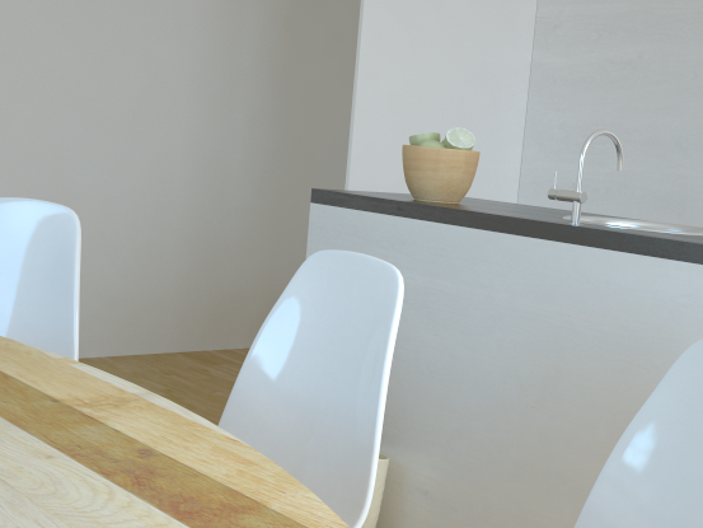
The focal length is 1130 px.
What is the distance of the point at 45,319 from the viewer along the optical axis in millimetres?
2397

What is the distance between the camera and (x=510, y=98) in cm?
481

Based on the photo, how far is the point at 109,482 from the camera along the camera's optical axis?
1.13 meters

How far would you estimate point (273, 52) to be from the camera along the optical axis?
5.65 meters

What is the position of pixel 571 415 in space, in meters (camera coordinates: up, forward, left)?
(-0.33, 2.40, -0.47)

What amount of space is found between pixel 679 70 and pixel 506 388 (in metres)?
2.21

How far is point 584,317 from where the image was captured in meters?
2.38

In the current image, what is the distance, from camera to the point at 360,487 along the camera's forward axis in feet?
5.61

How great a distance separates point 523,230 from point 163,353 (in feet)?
10.8

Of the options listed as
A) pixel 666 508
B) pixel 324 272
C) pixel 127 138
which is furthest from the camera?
pixel 127 138

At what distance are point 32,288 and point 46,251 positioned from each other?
0.27 ft

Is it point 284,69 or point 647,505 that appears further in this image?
point 284,69

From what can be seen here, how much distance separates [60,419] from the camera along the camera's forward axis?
53.2 inches

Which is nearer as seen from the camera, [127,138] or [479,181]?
[479,181]

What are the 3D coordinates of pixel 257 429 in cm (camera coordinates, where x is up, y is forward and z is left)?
(-29, 196, 16)

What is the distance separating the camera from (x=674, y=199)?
4.29 m

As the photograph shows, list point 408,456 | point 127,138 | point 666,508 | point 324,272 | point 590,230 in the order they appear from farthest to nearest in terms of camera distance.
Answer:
point 127,138, point 408,456, point 590,230, point 324,272, point 666,508

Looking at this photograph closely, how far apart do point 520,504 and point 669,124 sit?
227cm

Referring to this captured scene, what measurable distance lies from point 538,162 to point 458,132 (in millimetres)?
2006

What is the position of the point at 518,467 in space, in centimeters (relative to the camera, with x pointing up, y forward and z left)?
(-46, 252, -38)

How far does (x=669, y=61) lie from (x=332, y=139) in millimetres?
2116

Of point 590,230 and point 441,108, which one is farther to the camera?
point 441,108

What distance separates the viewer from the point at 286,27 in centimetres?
568
